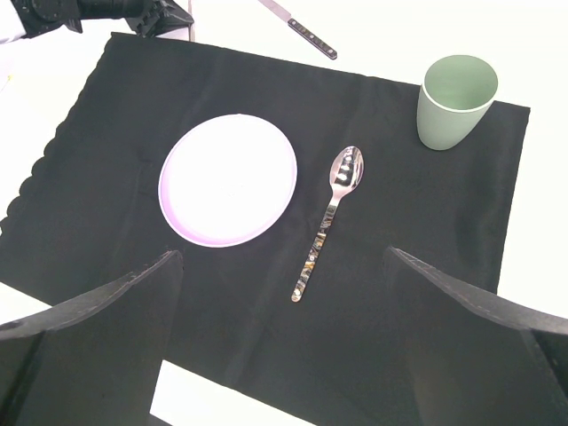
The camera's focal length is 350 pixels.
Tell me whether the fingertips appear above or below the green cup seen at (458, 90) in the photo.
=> below
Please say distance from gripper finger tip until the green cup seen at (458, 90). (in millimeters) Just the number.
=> 376
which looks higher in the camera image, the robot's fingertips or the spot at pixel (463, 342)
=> the robot's fingertips
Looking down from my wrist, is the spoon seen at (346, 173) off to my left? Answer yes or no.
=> no
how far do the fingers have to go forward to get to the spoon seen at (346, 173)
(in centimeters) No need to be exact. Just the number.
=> 25
